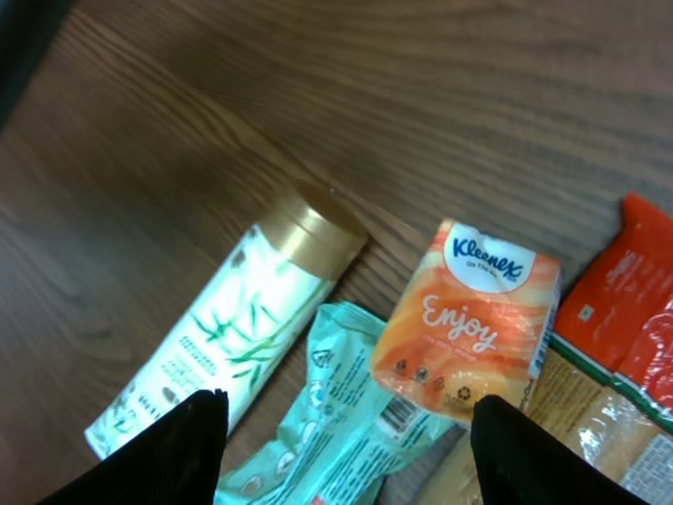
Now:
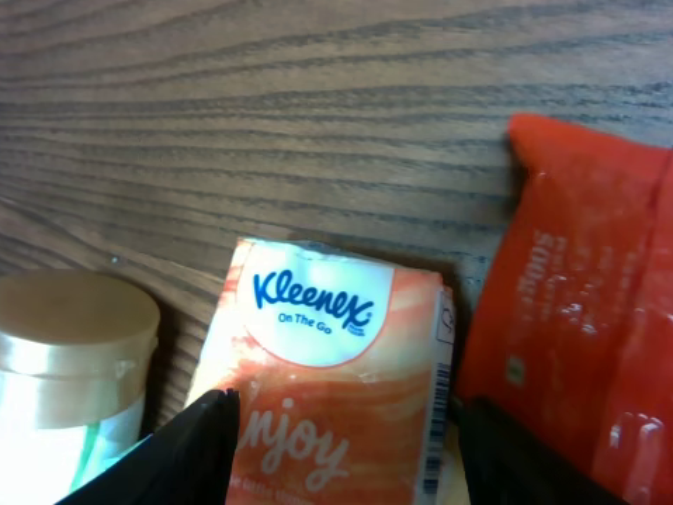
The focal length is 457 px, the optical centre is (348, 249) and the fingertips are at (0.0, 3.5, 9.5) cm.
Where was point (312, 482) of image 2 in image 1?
[476, 347]
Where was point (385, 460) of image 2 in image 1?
[517, 345]
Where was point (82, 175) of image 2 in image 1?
[325, 129]
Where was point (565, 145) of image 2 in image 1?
[654, 217]
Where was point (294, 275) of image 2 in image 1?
[477, 243]
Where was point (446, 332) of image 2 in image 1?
[557, 292]
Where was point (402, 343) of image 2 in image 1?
[536, 290]
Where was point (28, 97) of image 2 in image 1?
[299, 65]
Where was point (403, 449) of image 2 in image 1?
[527, 342]
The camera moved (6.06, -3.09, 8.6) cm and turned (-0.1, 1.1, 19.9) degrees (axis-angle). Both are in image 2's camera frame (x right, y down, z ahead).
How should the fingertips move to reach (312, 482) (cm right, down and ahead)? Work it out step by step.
In image 1: (476, 347)
Lens distortion: small
Without the rotation = (476, 347) rotated by (0.1, -1.1, -19.9) degrees = (492, 298)
Parallax in y = 298 - 482 = -184 px
Pixels from centre = 298 - 249 = 49 px
Depth = (focal length * move down - pixels from centre * move ahead) / parallax = (457 * (-3.09) - 49 * 8.6) / (-184) = (-1412.13 - 421.4) / (-184) = -1833.53 / (-184) = 10.0 cm
Right of the camera = (x - centre x) * depth / focal length = (312 - 348) * 10.0 / 457 = -0.8 cm
Down from the camera = (y - centre y) * depth / focal length = (482 - 249) * 10.0 / 457 = 5.1 cm
From the fingertips = (right, down, depth) - fingertips = (-0.8, 5.1, 10.0) - (0.0, 3.5, 9.5) = (-0.8, 1.6, 0.5) cm
If I closed now, would that point be between the fingertips? maybe
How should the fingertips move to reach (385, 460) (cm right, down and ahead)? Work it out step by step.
In image 1: (517, 345)
Lens distortion: small
Without the rotation = (517, 345) rotated by (0.1, -1.1, -19.9) degrees = (529, 282)
Parallax in y = 282 - 460 = -178 px
Pixels from centre = 282 - 249 = 33 px
Depth = (focal length * move down - pixels from centre * move ahead) / parallax = (457 * (-3.09) - 33 * 8.6) / (-178) = (-1412.13 - 283.8) / (-178) = -1695.93 / (-178) = 9.5 cm
Right of the camera = (x - centre x) * depth / focal length = (385 - 348) * 9.5 / 457 = 0.8 cm
Down from the camera = (y - centre y) * depth / focal length = (460 - 249) * 9.5 / 457 = 4.4 cm
From the fingertips = (right, down, depth) - fingertips = (0.8, 4.4, 9.5) - (0.0, 3.5, 9.5) = (0.8, 0.9, 0.0) cm
If I closed now, would that point be between the fingertips? yes
